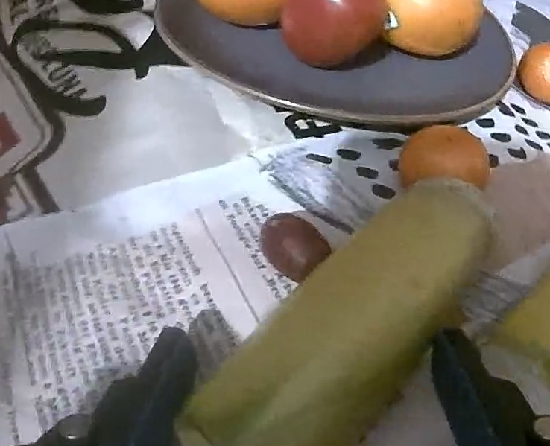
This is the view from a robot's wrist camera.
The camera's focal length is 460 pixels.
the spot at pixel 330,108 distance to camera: 174 millimeters.
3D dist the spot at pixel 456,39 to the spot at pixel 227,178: 134 millimeters.
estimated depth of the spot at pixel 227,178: 173 millimeters.
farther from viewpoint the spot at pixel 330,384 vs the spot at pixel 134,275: The spot at pixel 134,275.
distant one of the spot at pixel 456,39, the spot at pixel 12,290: The spot at pixel 456,39.
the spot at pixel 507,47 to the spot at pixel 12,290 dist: 259 millimeters.
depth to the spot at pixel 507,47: 216 millimeters.
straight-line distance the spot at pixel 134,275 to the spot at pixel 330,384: 76 millimeters.
